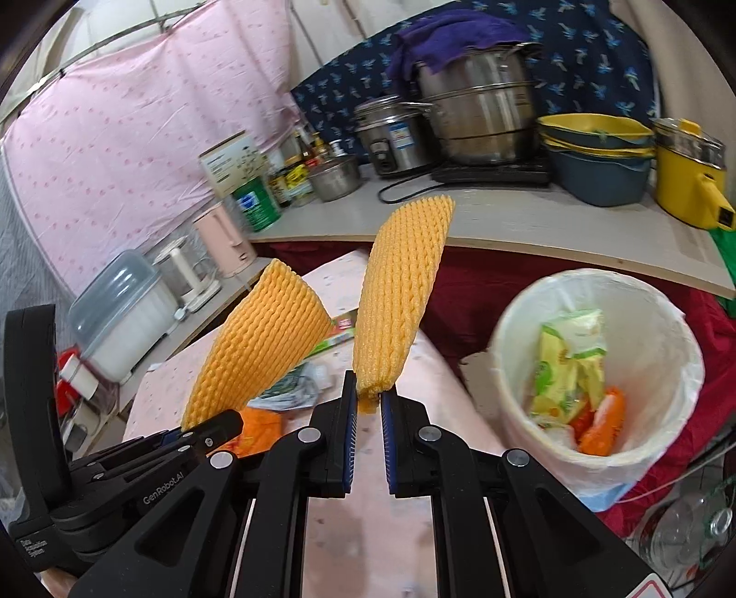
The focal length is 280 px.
Question: How far is the lined bin at pixel x=598, y=368 located from pixel x=495, y=361?
Answer: 15.1 cm

Question: How far off is the rice cooker at pixel x=391, y=134 from pixel x=512, y=179?
Answer: 38.1 cm

Question: From where the camera is, is the rice cooker at pixel x=391, y=134 the more distant one compared to the lined bin at pixel x=598, y=368? (Y/N)
Answer: Y

Question: Under 86 cm from the camera, the curved counter at pixel x=529, y=226? (Y/N)
Answer: Y

